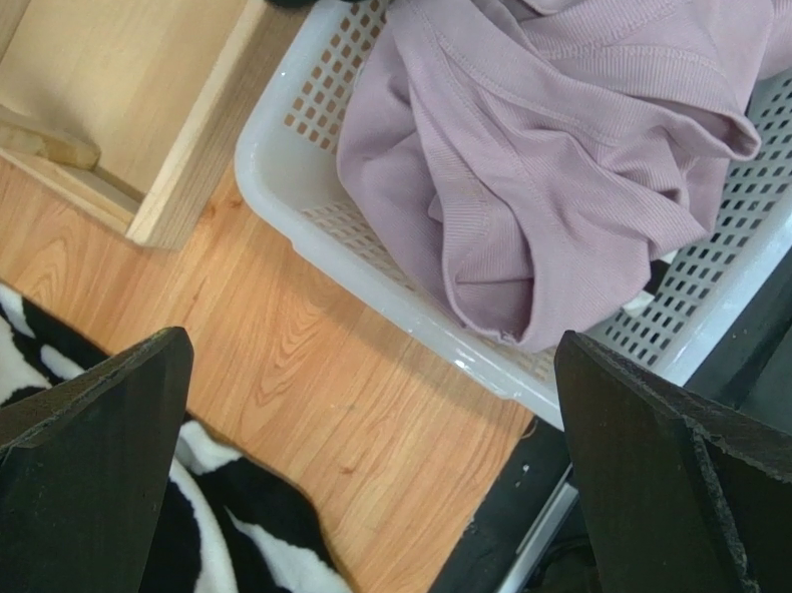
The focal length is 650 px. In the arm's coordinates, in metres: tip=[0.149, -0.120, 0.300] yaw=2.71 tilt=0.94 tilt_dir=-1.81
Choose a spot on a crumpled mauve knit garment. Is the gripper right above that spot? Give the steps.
Crumpled mauve knit garment: pixel (569, 140)
Where the gripper would land: (466, 320)
Error right in the image ≈ 0.049 m
Error up in the image ≈ 0.087 m
Image right, in the arm's axes = (cos(yaw), sin(yaw)) = (cos(2.71), sin(2.71)) = (-0.908, 0.418)
Image up, in the arm's axes = (-sin(yaw), cos(yaw)) = (-0.418, -0.908)
Move = error right × image right + error up × image up = 0.049 × (-0.908, 0.418) + 0.087 × (-0.418, -0.908) = (-0.081, -0.059) m
New position = tip + move = (0.149, -0.120) + (-0.081, -0.059) = (0.068, -0.179) m
Distance to move = √((-0.081)² + (-0.059)²) = 0.100 m
Lined up (within 0.02 m)? 0.100 ≥ 0.02, so no
